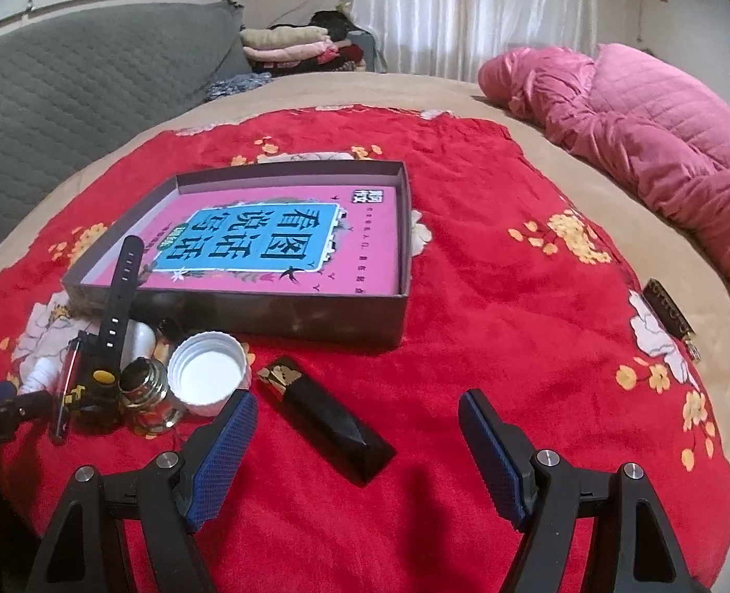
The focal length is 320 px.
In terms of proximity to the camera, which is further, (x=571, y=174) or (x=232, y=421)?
(x=571, y=174)

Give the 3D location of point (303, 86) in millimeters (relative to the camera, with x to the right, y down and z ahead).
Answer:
(-234, -821, 1041)

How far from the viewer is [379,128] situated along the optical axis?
0.52 m

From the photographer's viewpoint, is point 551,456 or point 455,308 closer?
point 551,456

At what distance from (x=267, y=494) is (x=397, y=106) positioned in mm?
855

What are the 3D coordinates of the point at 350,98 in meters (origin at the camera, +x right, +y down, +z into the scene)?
(-0.039, -0.580, 0.810)

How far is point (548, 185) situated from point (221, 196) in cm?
44.0

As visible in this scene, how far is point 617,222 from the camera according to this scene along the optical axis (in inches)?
13.76

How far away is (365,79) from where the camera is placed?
3.914 ft

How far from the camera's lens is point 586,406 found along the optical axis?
149mm

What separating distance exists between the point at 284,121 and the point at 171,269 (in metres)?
0.47

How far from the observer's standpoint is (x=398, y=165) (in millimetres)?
334

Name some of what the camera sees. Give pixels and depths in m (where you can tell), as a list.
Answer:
- black bar (325,414): 0.145 m
- small metal jar (143,386): 0.141 m
- white cap (208,373): 0.171 m
- pink quilt (704,135)
- grey quilted headboard (55,83)
- dark brown strip (670,311)

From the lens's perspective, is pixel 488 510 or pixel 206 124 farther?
pixel 206 124

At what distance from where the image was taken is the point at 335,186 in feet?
1.15

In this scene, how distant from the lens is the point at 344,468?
5.44 inches

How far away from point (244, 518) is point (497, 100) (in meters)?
1.16

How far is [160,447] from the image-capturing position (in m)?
0.14
